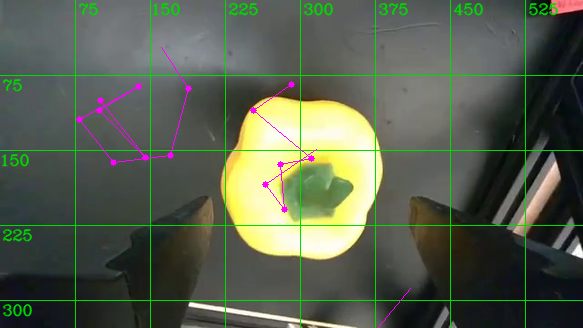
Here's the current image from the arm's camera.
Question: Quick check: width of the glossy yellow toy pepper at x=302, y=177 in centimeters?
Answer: 7.3 cm.

